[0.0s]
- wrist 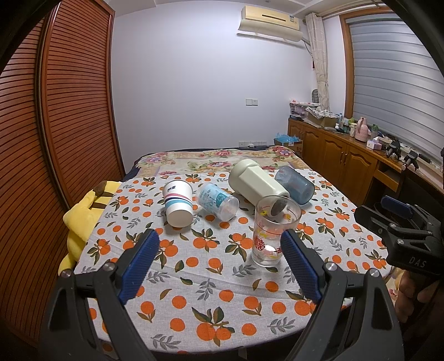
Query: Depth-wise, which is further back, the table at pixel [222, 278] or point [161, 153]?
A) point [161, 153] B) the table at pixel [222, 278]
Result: A)
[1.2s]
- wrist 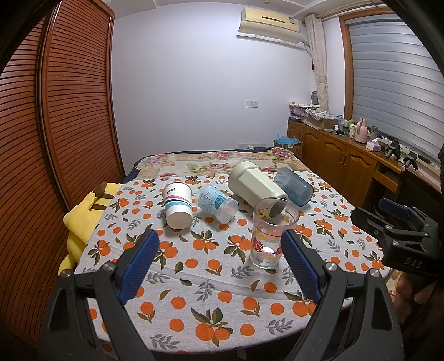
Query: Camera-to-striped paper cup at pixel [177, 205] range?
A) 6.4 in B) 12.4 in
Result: B)
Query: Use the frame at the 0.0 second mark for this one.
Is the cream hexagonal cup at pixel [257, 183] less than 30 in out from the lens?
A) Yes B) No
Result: A)
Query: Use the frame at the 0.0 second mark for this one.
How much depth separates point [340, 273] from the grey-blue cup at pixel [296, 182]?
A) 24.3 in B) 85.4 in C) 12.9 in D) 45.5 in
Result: C)
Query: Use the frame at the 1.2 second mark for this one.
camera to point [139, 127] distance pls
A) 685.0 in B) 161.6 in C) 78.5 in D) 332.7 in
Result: C)
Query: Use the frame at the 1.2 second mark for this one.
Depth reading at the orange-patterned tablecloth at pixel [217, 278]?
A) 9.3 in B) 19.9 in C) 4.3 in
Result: A)
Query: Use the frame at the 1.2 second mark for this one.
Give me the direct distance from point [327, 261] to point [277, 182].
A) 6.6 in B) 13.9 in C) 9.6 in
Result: C)
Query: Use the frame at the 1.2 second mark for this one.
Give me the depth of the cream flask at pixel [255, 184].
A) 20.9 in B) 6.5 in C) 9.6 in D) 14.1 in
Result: D)
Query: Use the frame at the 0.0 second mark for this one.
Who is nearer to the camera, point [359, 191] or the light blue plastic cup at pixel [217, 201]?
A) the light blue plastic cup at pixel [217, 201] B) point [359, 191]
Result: A)
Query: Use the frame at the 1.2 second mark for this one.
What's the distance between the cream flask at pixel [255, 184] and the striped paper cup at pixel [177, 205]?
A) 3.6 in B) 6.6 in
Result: B)
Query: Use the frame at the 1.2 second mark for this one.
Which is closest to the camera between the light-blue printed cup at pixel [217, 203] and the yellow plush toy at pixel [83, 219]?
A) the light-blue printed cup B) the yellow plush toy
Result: A)
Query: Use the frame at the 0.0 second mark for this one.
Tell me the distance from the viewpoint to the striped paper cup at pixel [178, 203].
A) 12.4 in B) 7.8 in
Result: A)
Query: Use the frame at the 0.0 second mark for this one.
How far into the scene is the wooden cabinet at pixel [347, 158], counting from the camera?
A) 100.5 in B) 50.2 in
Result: B)
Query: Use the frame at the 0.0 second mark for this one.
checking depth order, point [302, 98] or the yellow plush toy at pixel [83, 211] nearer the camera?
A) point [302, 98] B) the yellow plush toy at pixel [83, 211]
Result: B)
